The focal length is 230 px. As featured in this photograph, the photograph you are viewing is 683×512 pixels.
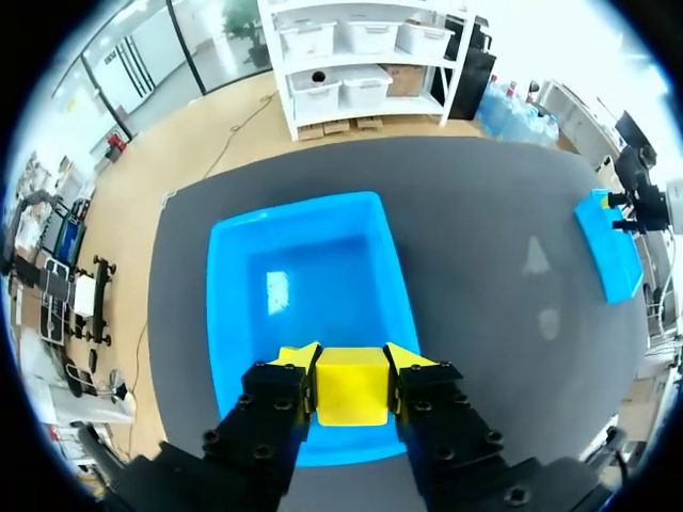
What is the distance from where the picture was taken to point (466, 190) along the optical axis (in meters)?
0.29

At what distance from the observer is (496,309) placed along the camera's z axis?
23.1 centimetres

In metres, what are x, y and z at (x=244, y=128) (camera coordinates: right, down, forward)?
(-0.834, -1.032, 1.385)

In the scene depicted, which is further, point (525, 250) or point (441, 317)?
point (525, 250)

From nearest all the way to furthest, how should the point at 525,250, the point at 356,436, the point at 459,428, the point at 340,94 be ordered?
1. the point at 459,428
2. the point at 356,436
3. the point at 525,250
4. the point at 340,94

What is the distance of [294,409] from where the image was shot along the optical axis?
6.7 cm

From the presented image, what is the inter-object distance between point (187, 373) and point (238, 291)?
0.463 ft

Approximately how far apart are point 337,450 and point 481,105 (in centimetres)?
212.4

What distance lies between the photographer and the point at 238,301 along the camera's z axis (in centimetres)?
21.7

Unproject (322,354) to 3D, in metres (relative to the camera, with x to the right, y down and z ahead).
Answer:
(-0.016, 0.050, 0.113)

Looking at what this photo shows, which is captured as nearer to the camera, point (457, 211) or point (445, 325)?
point (445, 325)

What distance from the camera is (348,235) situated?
0.836 feet

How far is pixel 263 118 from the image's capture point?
1.41 metres

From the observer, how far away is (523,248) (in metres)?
0.26

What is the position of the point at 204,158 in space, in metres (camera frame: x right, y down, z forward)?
(-1.114, -0.774, 1.298)

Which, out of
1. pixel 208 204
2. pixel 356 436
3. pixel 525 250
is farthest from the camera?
pixel 208 204

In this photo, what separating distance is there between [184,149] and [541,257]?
7.524 feet

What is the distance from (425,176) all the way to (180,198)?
0.41m

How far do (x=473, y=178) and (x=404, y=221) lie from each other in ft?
0.51

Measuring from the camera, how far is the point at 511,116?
108.4cm

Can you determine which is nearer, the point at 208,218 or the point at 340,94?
the point at 208,218

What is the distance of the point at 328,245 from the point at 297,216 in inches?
2.50

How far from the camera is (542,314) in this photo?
0.23m
